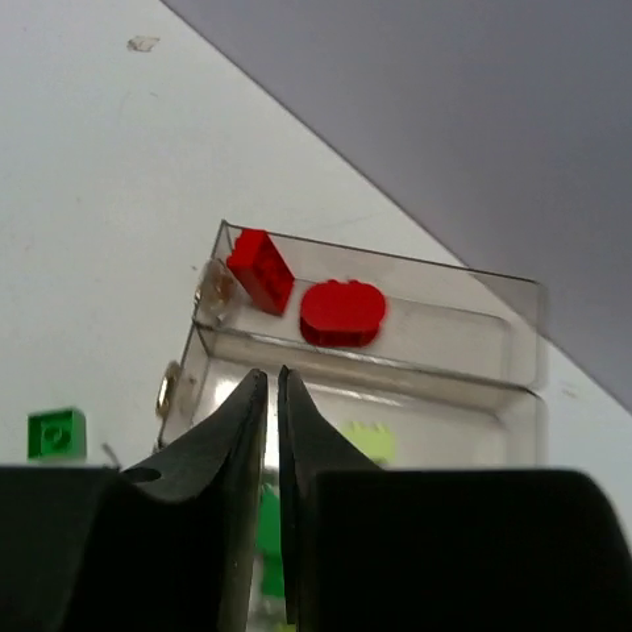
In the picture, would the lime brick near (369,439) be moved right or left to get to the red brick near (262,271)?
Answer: Left
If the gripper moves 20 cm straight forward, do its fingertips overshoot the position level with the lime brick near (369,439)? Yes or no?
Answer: Yes
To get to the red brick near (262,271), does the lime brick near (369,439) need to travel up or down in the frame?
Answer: Up
